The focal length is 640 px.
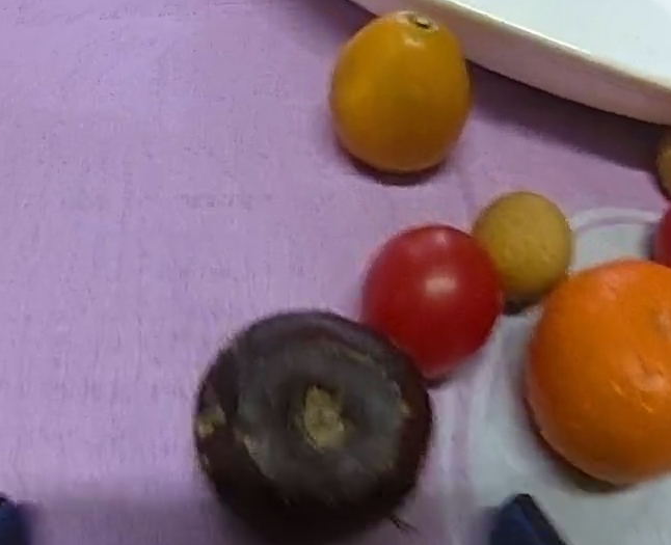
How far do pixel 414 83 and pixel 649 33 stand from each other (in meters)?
0.158

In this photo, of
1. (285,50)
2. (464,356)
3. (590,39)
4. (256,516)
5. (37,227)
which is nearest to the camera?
(256,516)

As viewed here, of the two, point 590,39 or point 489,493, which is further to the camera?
point 590,39

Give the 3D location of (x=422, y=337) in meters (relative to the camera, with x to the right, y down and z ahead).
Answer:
(0.017, 0.012, 0.120)

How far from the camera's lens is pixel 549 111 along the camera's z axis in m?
0.197

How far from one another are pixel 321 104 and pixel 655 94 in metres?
0.097

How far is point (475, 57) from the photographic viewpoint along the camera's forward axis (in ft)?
0.582

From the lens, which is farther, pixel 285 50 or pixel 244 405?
pixel 285 50

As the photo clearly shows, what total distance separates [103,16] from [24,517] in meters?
0.169

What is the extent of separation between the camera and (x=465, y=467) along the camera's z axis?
0.408ft

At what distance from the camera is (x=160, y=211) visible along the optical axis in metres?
0.152

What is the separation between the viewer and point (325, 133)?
0.175m

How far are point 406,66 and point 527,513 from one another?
0.329ft

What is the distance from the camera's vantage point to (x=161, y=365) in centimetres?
12.9

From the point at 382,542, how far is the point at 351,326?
42 mm

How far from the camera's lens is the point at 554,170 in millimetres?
180

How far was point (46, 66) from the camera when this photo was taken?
0.594ft

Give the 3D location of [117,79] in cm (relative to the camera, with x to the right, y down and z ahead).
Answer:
(-6.4, -6.0, 18.0)

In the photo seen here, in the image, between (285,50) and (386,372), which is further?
(285,50)

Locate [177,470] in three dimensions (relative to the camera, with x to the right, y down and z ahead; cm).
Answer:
(-3.0, 3.8, 11.6)

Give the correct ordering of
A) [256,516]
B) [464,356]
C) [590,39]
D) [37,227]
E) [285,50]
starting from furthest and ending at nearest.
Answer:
[590,39] > [285,50] > [37,227] > [464,356] > [256,516]

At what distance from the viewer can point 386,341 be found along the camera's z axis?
11.8 cm

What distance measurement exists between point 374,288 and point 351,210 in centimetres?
4.1
